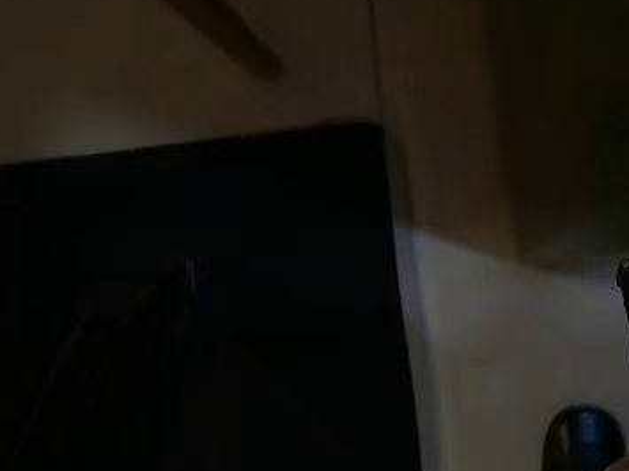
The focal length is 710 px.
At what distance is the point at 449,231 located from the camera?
2.080 ft

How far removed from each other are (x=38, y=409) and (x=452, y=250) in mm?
577

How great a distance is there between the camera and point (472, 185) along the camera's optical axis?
63.2 centimetres

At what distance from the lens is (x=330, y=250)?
648 mm

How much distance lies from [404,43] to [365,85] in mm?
53

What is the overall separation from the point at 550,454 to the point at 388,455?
14.0cm

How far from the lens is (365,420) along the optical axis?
640 millimetres

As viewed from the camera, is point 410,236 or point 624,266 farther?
point 410,236

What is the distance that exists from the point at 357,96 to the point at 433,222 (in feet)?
0.45

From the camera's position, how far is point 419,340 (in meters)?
0.64

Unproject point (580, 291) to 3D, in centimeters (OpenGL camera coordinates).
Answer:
(23.3, -4.9, -61.4)

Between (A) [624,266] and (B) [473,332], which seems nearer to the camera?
(A) [624,266]

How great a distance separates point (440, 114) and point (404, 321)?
190 mm

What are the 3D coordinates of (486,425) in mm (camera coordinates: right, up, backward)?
(151, -167, -625)

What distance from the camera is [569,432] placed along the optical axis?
0.60m

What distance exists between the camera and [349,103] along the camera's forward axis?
0.65 m

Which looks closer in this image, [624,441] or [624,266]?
[624,266]

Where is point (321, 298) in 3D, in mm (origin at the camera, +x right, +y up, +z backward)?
(7, -56, -648)

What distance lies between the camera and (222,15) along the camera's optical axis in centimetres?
55.0

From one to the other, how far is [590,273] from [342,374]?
23.7 cm

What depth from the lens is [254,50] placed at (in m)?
0.61
